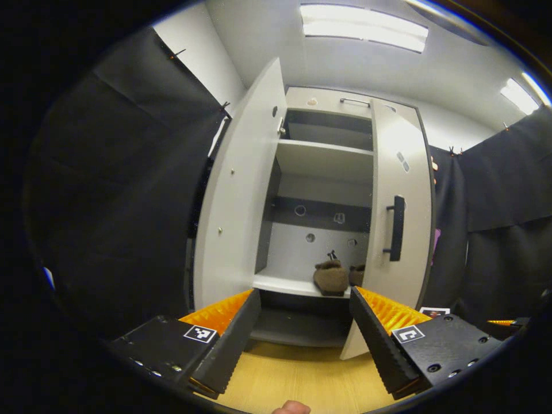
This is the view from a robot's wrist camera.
<question>Find the real distance, not the image one, between the shoe cabinet seen at (330,103) and the spot at (275,261). Round it.</question>
<answer>Roughly 0.72 metres</answer>
<question>What's the distance to the shoe cabinet seen at (330,103) from the camera position? Round it.</question>
<answer>Roughly 0.52 metres</answer>
<question>Quick check: how far is the spot at (460,211) from the spot at (265,101)? Round it.</question>
<answer>Roughly 1.27 metres</answer>
